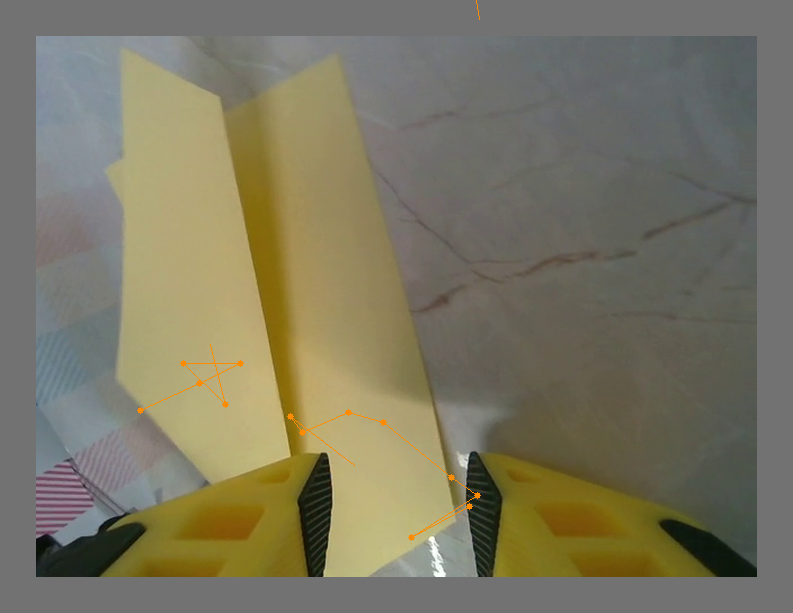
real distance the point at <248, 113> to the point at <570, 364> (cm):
8.1
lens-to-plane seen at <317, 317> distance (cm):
10.9
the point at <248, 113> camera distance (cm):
9.3
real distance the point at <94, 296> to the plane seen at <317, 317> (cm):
16.6
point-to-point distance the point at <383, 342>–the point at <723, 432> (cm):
6.1
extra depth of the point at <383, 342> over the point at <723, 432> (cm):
3.6
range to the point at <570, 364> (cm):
7.2
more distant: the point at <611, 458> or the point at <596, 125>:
point at <611, 458>
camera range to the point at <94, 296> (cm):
21.5
